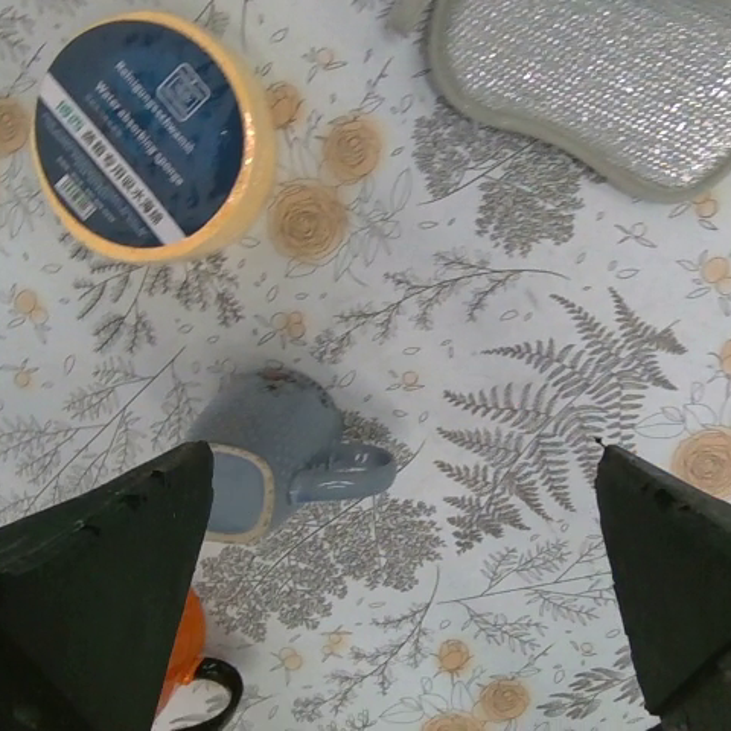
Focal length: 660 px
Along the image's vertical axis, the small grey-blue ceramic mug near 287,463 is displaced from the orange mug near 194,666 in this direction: up.
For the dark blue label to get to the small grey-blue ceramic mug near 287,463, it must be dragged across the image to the right.
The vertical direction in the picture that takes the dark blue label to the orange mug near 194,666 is down.
